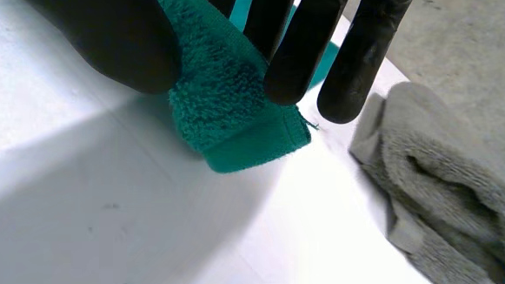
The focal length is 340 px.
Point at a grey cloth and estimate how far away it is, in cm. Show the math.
Position in the image: (451, 192)
Edge pixels: (402, 251), (495, 158)
Size in the image = sqrt((495 - 402)^2 + (251 - 158)^2) = 132 px
Real size: about 9.7 cm
Depth = focal length * real size / size in the image = 340 * 9.7 / 132 = 25.0 cm
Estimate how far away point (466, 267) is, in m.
0.236
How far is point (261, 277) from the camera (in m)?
0.168
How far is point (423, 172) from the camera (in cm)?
24.0
